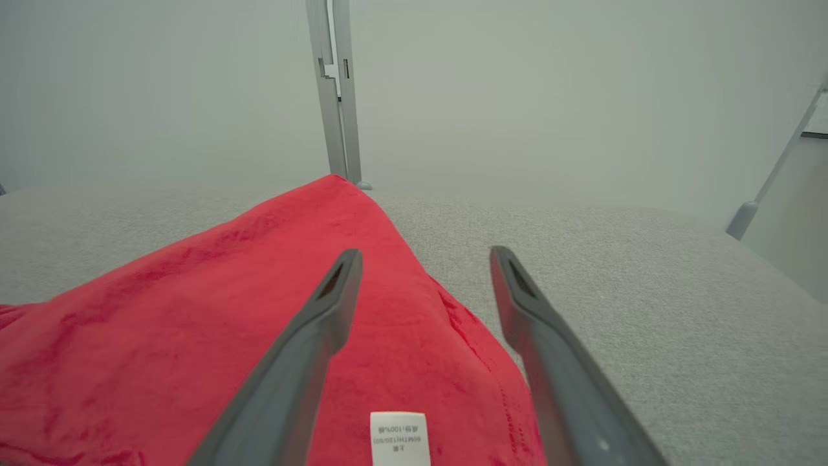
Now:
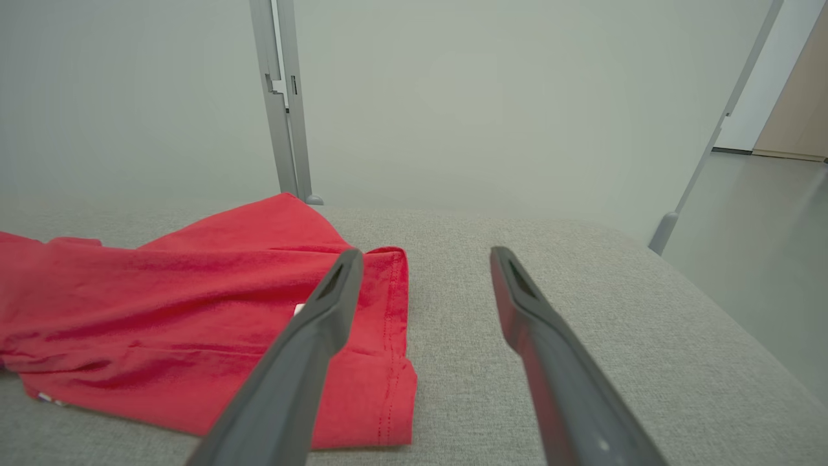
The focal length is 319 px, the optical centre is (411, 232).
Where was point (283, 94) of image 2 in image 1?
[335, 79]
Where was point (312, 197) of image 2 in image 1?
[361, 183]
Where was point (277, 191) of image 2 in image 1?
[326, 172]
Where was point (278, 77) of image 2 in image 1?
[330, 62]
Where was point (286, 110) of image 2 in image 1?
[338, 98]
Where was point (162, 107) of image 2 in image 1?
[220, 95]
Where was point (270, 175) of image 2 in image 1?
[320, 161]
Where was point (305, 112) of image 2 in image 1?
[356, 97]
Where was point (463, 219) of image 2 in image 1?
[528, 205]
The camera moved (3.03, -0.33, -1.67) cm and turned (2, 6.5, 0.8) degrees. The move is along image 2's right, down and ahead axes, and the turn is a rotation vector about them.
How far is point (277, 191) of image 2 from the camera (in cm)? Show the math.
Same point in image 1: (326, 172)
Lens distortion: small
Without the rotation = (326, 172) rotated by (-2, -6.5, -0.8) degrees = (286, 183)
Shift in x = 286 - 277 = 9 px, too small to triangulate
Depth by eye ≈ 75.8 cm
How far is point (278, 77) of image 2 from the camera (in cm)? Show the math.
Same point in image 1: (330, 62)
Lens distortion: small
Without the rotation = (330, 62) rotated by (-2, -6.5, -0.8) degrees = (290, 72)
Shift in x = 290 - 278 = 12 px
Pixels from centre = 290 - 411 = -121 px
Depth = (focal length · move right - pixels from centre · move ahead) / shift = (319 · 3.03 - (-121) · (-1.67)) / 12 = (966.57 - 202.07) / 12 = 764.5 / 12 = 63.7 cm
